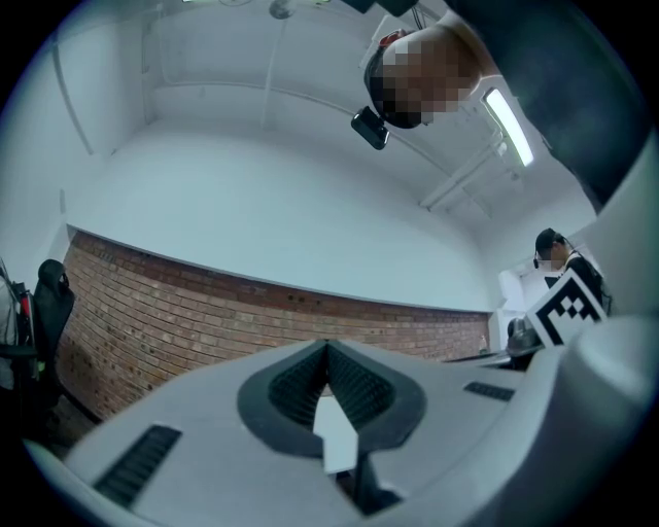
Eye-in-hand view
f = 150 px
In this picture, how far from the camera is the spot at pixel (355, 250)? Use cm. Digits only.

114.6

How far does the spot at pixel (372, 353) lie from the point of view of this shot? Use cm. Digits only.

8.4

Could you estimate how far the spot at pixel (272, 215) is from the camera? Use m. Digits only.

1.007

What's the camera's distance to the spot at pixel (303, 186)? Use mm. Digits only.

1208

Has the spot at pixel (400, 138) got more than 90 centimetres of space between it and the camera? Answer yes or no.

Yes.

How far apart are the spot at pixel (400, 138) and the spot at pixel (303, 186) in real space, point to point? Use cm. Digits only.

130.0

